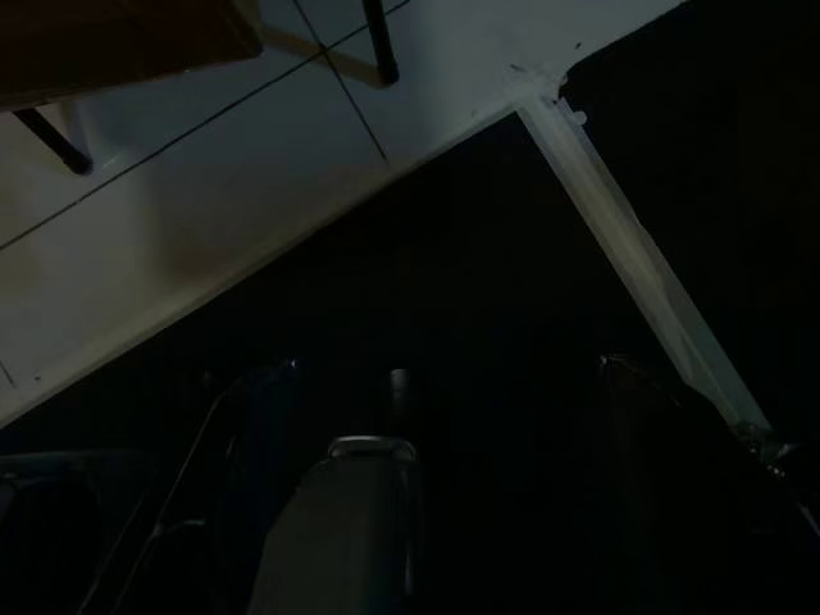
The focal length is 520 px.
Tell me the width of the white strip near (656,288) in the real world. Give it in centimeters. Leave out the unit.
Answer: 6.0
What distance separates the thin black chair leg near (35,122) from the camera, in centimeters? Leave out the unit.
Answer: 61.6
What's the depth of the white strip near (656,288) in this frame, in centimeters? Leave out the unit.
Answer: 66.1
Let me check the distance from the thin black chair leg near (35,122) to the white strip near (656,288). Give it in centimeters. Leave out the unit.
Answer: 79.7
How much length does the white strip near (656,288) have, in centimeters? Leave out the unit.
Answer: 49.9
